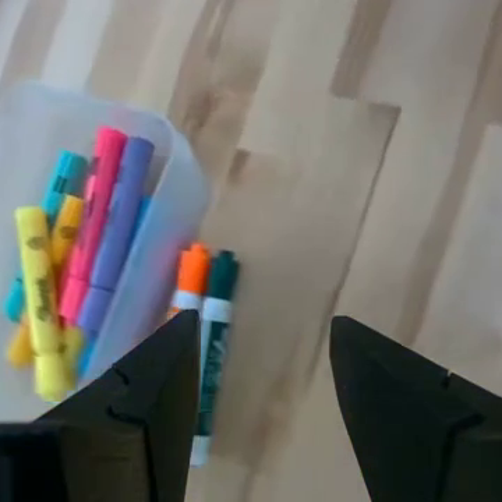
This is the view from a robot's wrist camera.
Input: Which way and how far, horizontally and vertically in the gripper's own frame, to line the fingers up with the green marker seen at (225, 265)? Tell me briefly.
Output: Go 12 mm left and 39 mm down.
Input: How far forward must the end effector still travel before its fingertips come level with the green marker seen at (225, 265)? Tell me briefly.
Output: 145 mm along the approach axis.
